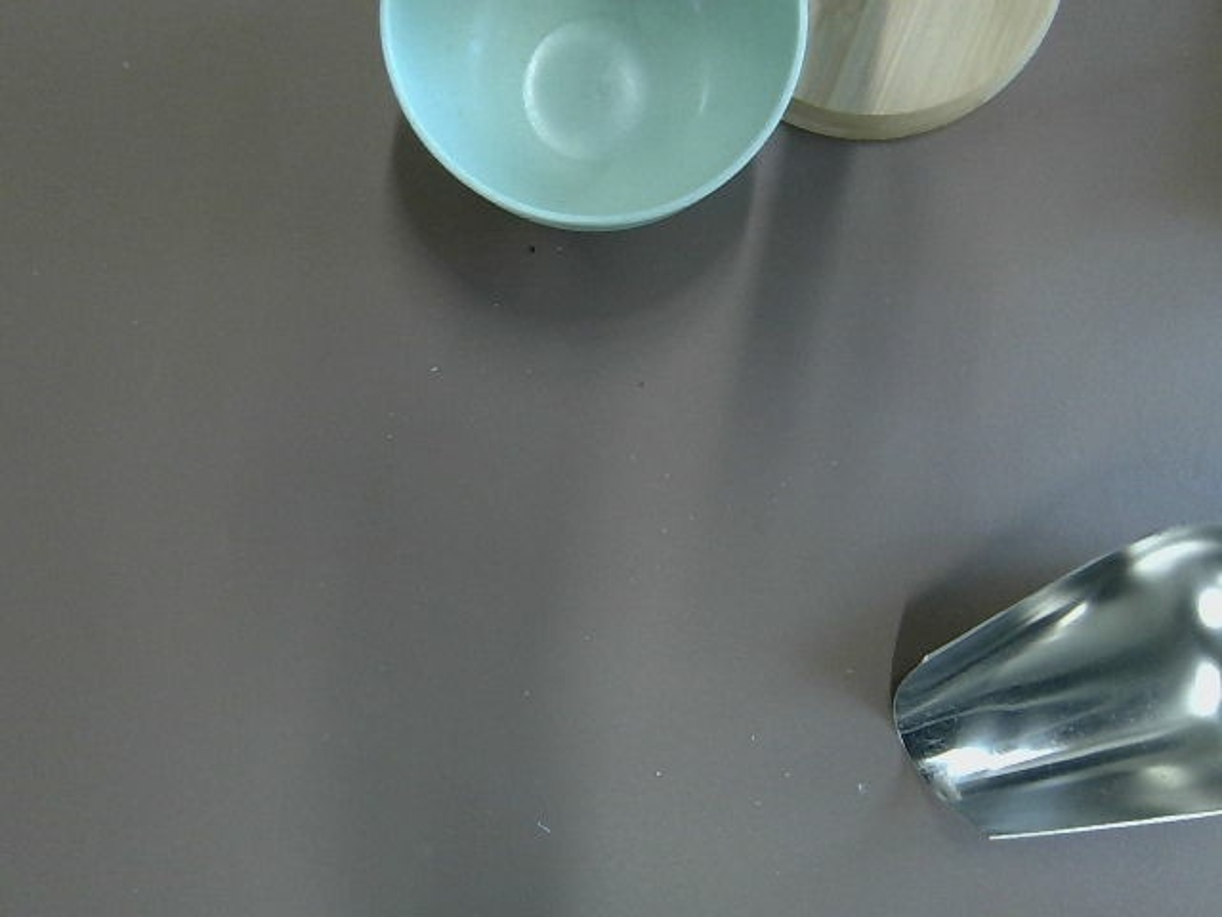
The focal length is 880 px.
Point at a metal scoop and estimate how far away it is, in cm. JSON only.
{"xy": [1070, 705], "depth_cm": 31.8}
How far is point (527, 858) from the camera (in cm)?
33.7
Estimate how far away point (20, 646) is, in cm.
33.8
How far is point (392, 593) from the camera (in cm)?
33.9
